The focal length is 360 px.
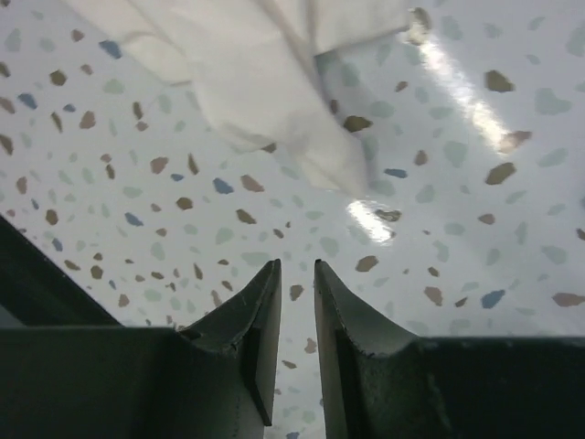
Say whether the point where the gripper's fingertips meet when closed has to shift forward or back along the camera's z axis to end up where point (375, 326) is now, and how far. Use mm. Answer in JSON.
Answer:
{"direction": "back", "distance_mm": 69}

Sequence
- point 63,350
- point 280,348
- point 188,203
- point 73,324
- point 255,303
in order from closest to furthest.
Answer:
1. point 63,350
2. point 255,303
3. point 188,203
4. point 280,348
5. point 73,324

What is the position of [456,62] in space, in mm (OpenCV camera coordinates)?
(100, -104, 227)

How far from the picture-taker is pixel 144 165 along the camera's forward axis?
311mm

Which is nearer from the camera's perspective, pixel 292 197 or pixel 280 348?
pixel 292 197

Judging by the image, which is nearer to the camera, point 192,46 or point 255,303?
point 255,303

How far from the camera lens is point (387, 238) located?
0.287m

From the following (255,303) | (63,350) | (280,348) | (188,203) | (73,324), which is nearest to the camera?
(63,350)

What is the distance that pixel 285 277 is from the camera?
32.5 cm

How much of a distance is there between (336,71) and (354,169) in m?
0.068

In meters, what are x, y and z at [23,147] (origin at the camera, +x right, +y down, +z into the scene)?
(-0.260, -0.073, 0.334)

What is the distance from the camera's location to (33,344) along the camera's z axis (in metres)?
0.033

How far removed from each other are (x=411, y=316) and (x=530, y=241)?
0.362 ft

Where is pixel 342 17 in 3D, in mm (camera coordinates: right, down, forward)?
(28, -134, 231)

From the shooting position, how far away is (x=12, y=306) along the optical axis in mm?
424

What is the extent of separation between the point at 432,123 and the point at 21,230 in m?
0.417

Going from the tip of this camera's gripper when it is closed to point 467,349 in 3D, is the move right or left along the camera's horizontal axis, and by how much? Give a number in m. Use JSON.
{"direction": "right", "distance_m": 0.017}

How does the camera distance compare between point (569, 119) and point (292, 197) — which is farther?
point (292, 197)

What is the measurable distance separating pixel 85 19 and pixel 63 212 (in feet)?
0.596

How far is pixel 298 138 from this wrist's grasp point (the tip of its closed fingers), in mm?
121

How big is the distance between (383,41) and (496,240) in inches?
6.47

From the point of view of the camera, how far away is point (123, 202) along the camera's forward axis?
33.3 cm

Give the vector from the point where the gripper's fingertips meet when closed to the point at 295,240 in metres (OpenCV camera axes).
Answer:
(-0.002, -0.004, 0.157)

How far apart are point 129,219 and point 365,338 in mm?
322

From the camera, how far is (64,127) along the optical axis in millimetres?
314

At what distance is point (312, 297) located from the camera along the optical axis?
12.85 inches

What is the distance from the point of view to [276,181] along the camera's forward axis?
289mm
